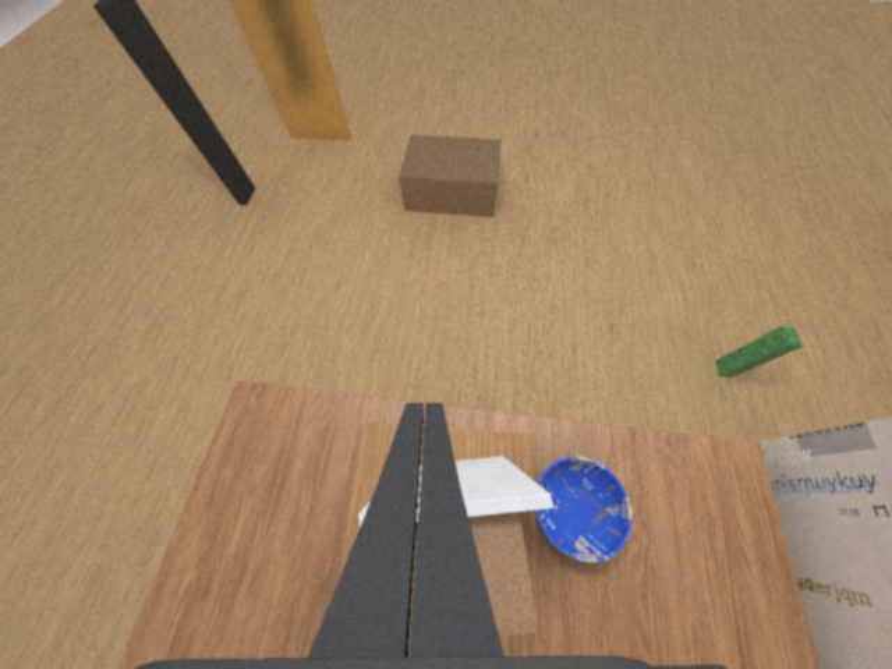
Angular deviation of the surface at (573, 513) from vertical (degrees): 90
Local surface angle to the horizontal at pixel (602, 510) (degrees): 36
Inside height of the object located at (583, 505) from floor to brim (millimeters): 43
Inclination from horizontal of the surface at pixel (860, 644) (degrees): 90
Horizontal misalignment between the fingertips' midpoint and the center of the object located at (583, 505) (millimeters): 195
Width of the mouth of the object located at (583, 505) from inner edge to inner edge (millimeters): 125
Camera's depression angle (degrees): 64
